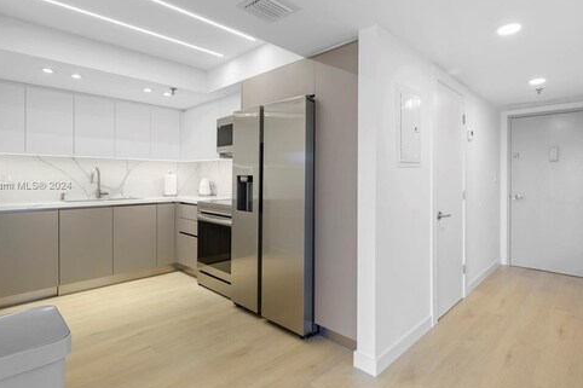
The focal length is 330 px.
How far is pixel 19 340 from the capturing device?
1.13m

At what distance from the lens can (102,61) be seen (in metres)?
3.27

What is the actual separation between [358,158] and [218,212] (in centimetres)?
187

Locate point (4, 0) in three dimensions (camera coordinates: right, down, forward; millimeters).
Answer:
(-2132, -1444, 2506)

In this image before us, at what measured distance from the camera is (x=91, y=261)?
3.77 meters

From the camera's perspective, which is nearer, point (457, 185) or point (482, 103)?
point (457, 185)

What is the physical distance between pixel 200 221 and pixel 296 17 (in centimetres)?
257

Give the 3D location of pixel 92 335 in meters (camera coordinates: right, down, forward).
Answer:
(-1.60, 1.14, 2.76)

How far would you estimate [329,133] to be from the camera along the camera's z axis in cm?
256

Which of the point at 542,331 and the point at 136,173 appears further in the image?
the point at 136,173

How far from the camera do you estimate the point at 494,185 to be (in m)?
4.50

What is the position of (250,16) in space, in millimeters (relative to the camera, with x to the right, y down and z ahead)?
(-248, -1110, 2041)

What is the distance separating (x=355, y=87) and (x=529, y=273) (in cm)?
383

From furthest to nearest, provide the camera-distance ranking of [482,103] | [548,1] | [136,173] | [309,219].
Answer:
[136,173], [482,103], [309,219], [548,1]

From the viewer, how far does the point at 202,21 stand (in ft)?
9.13

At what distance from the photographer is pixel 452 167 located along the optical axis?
129 inches

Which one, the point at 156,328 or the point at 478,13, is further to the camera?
the point at 156,328

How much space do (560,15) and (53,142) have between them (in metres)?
4.82

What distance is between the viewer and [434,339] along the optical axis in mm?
2667

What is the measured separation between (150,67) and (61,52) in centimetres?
81

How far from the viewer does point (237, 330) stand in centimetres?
282

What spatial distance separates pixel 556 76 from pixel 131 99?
4918 millimetres

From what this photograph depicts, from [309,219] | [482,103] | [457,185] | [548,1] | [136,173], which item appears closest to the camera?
[548,1]
